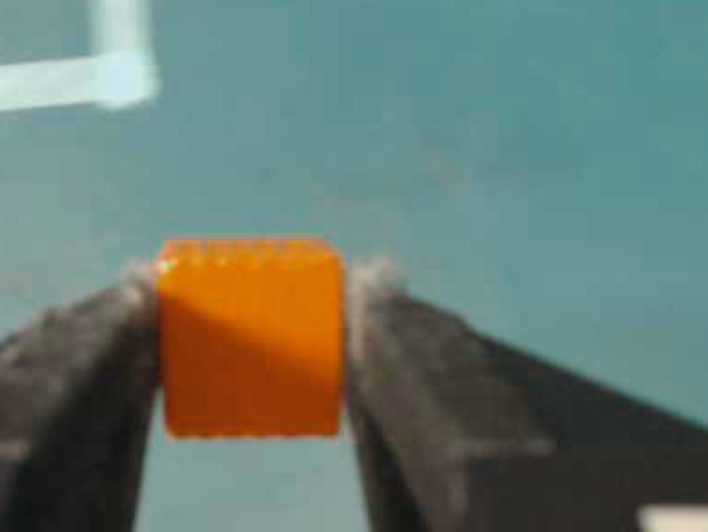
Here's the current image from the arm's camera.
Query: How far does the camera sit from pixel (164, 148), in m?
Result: 0.32 meters
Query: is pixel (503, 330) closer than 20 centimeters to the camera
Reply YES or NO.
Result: NO
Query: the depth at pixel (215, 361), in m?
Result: 0.15 meters
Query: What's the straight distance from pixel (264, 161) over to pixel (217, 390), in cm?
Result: 18 centimeters
